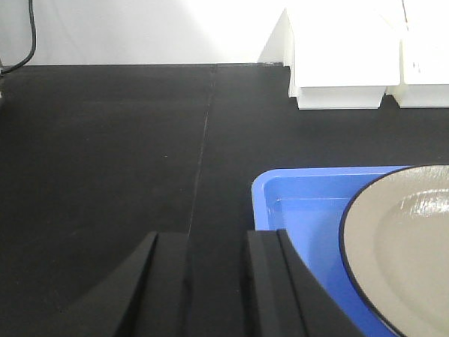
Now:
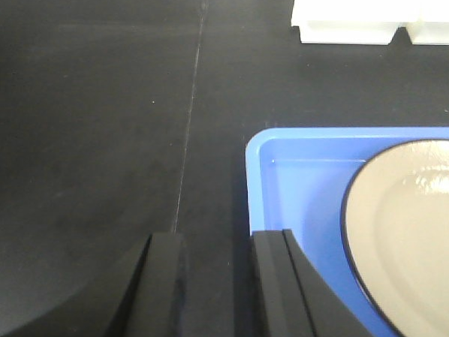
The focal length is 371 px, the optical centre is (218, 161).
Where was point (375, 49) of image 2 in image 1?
[366, 112]
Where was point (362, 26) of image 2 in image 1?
[351, 93]
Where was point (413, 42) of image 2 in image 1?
[400, 106]
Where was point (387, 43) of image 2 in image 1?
[377, 107]
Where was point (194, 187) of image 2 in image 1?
[203, 224]
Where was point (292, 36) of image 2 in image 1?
[290, 105]
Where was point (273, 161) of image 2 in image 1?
[279, 200]
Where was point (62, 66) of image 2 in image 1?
[86, 132]
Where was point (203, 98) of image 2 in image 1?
[212, 153]
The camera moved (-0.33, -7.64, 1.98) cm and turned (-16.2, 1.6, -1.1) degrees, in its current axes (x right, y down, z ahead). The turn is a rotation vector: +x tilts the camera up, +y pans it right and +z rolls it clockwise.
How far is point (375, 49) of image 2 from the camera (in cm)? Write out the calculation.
In image 1: (366, 112)
Lens distortion: small
With the camera's turn undone = (366, 112) rotated by (16.2, -1.6, 1.1) degrees = (368, 2)
Shift in y = 2 − 49 = -47 px
Pixels from centre = 2 − 161 = -159 px
Depth = (focal length × move down − pixels from centre × move ahead) / shift = (371 × (-7.64) − (-159) × 1.98) / (-47) = (-2834.44 − (-314.82)) / (-47) = -2519.62 / (-47) = 53.6 cm
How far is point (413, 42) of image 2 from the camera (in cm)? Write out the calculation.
In image 1: (400, 106)
Lens distortion: small
With the camera's turn undone = (400, 106) rotated by (16.2, -1.6, 1.1) degrees = (404, -4)
Shift in y = -4 − 42 = -46 px
Pixels from centre = -4 − 161 = -165 px
Depth = (focal length × move down − pixels from centre × move ahead) / shift = (371 × (-7.64) − (-165) × 1.98) / (-46) = (-2834.44 − (-326.7)) / (-46) = -2507.74 / (-46) = 54.5 cm
